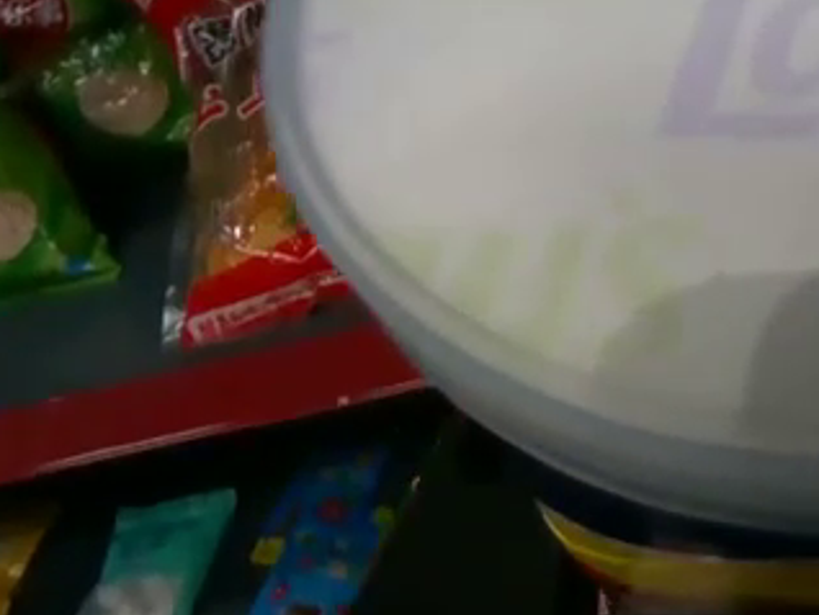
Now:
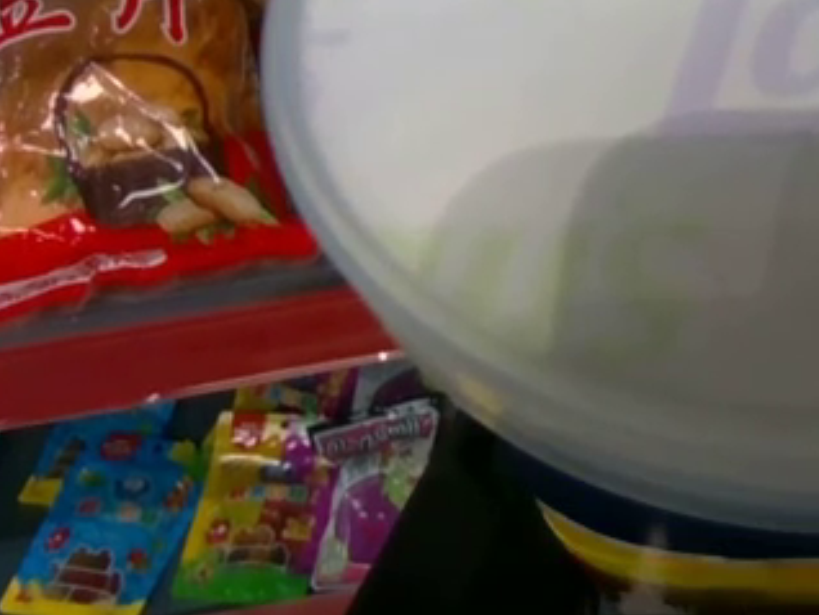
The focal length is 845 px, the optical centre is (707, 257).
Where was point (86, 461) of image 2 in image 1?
[304, 524]
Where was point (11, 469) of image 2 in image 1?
[246, 530]
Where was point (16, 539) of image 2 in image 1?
[249, 592]
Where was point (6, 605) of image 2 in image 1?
out of view
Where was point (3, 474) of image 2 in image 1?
[240, 535]
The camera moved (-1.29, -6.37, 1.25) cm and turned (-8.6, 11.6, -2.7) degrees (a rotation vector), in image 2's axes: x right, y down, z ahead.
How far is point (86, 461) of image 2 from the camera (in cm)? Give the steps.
Match in image 1: (304, 524)
Lens distortion: too large to triangulate
Depth by eye ~ 74.2 cm
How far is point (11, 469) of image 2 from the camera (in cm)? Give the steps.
Match in image 1: (246, 530)
Lens distortion: too large to triangulate
Depth by eye ~ 76.5 cm
